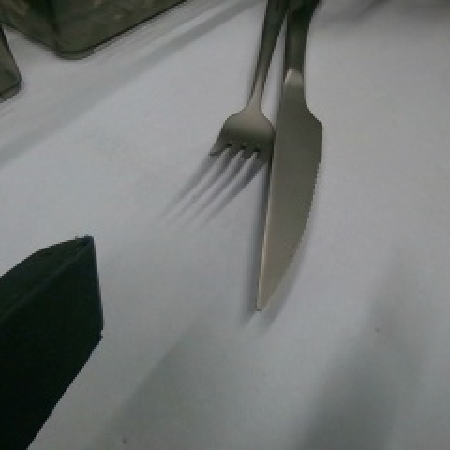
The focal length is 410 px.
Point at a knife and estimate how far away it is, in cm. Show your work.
Pixel: (297, 135)
Opposite edges: (273, 153), (320, 159)
Span in the image = √((320 - 273)² + (159 - 153)²) = 47 px
Real span ≈ 2.0 cm
Depth = focal length × real span / span in the image = 410 × 2.0 / 47 = 17.4 cm
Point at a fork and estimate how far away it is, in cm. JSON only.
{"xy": [244, 135], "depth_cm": 17.7}
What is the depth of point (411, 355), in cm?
12.9
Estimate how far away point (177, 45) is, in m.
0.217
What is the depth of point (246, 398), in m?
0.116
